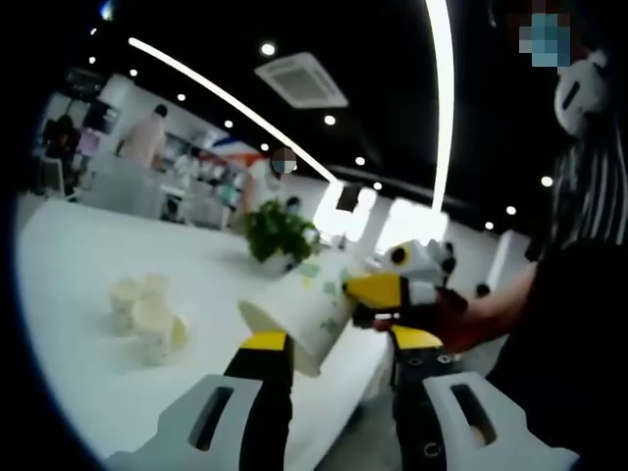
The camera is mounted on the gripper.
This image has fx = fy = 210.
The straight-line distance between pixel (393, 278) and the potted green plant @ (281, 235) is 0.687 m.
Measured from the camera, the white paper cup @ (299, 306) is 0.110 m away.
The z-distance from the camera to the potted green plant @ (281, 235) is 0.793 m.
The image puts pixel (250, 246) at a depth of 0.824 m.
Comparing pixel (393, 278) with pixel (378, 249), the nearer to the camera is pixel (393, 278).
Relative to the camera, pixel (463, 247) sits at a depth of 4.672 m.
